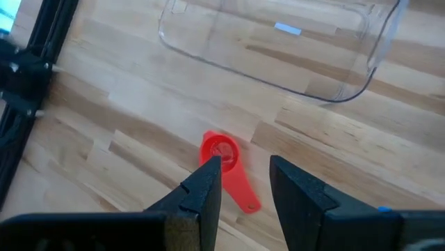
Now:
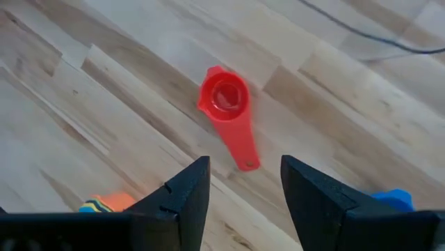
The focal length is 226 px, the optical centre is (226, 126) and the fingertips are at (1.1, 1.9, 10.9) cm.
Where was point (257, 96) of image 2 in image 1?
[247, 148]
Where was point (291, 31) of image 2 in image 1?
[263, 94]
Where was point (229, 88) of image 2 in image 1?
[223, 146]
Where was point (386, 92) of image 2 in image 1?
[349, 126]
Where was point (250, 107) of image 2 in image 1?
[242, 157]
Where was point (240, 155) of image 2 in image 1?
[242, 200]
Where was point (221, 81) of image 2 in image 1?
[216, 142]
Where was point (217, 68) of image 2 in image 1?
[211, 132]
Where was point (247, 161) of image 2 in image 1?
[249, 204]
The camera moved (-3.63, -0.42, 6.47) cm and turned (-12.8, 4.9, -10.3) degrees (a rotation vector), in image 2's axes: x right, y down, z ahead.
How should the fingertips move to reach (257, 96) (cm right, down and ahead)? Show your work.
In image 1: (247, 148)
Lens distortion: small
Without the rotation = (247, 148) rotated by (12.8, -4.9, 10.3) degrees = (228, 99)
Parallax in x = 228 − 257 = -29 px
Pixels from centre = 228 − 226 = 2 px
Depth = (focal length × move right − pixels from centre × move ahead) ÷ parallax = (226 × (-3.63) − 2 × 6.47) ÷ (-29) = (-820.38 − 12.94) ÷ (-29) = -833.32 ÷ (-29) = 28.7 cm
Right of the camera = (x − centre x) × depth ÷ focal length = (257 − 226) × 28.7 ÷ 226 = 3.9 cm
Down from the camera = (y − centre y) × depth ÷ focal length = (96 − 126) × 28.7 ÷ 226 = -3.8 cm
From the fingertips = (right, down, depth) − fingertips = (3.9, -3.8, 28.7) − (1.1, 1.9, 10.9) = (2.8, -5.7, 17.8) cm
Between the fingers? no
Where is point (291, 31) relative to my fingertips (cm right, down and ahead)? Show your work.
In image 1: (263, 94)
Lens distortion: small
Without the rotation = (263, 94) rotated by (12.8, -4.9, 10.3) degrees = (255, 47)
Parallax in x = 255 − 291 = -36 px
Pixels from centre = 255 − 226 = 29 px
Depth = (focal length × move right − pixels from centre × move ahead) ÷ parallax = (226 × (-3.63) − 29 × 6.47) ÷ (-36) = (-820.38 − 187.63) ÷ (-36) = -1008.01 ÷ (-36) = 28.0 cm
Right of the camera = (x − centre x) × depth ÷ focal length = (291 − 226) × 28.0 ÷ 226 = 8.1 cm
Down from the camera = (y − centre y) × depth ÷ focal length = (31 − 126) × 28.0 ÷ 226 = -11.8 cm
From the fingertips = (right, down, depth) − fingertips = (8.1, -11.8, 28.0) − (1.1, 1.9, 10.9) = (7.0, -13.7, 17.1) cm
Between the fingers? no
